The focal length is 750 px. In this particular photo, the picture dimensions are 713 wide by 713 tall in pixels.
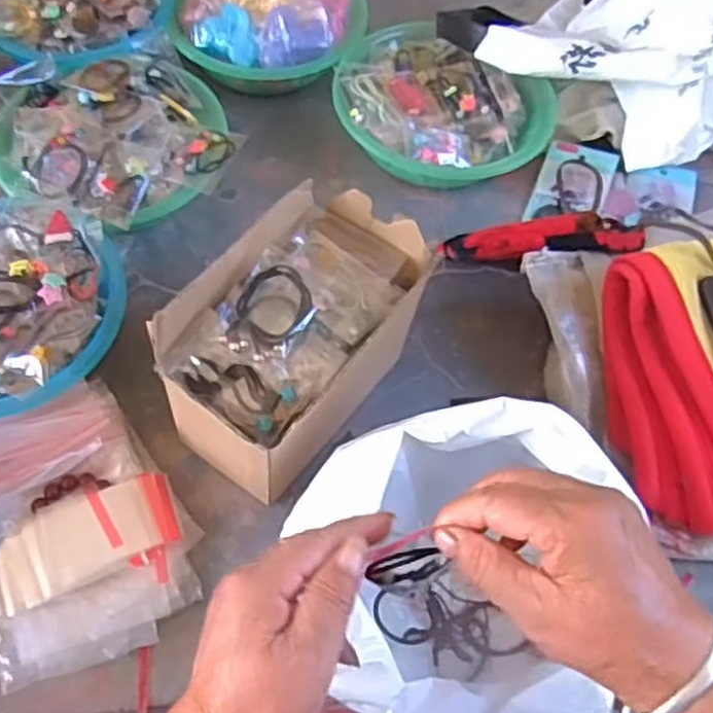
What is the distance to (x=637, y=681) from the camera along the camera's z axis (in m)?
0.308

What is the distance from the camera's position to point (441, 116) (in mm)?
831

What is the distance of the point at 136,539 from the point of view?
1.965 feet

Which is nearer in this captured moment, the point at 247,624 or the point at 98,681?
the point at 247,624

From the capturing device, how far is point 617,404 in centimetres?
67.4

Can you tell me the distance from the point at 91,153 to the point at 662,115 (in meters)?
0.586

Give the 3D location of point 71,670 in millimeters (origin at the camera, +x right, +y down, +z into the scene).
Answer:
(-218, 240, 556)

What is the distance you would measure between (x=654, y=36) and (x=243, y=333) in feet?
1.859

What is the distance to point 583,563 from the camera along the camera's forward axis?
1.030 ft

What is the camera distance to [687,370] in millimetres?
663

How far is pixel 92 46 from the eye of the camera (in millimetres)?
796

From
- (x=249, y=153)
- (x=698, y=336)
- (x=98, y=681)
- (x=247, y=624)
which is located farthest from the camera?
(x=249, y=153)

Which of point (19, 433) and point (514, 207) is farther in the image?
point (514, 207)

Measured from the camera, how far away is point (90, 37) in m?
0.797

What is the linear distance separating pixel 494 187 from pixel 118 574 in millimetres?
571

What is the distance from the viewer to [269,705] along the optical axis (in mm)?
294

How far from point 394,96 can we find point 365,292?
13.69 inches

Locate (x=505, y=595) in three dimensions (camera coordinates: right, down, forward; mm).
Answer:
(62, 101, 327)

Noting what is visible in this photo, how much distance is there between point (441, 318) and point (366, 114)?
0.764ft

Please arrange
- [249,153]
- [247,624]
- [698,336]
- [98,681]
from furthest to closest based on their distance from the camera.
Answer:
1. [249,153]
2. [698,336]
3. [98,681]
4. [247,624]

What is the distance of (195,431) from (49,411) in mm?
125

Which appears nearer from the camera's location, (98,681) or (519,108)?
(98,681)

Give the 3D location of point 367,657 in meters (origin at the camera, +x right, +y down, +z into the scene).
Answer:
(0.007, 0.210, 0.529)
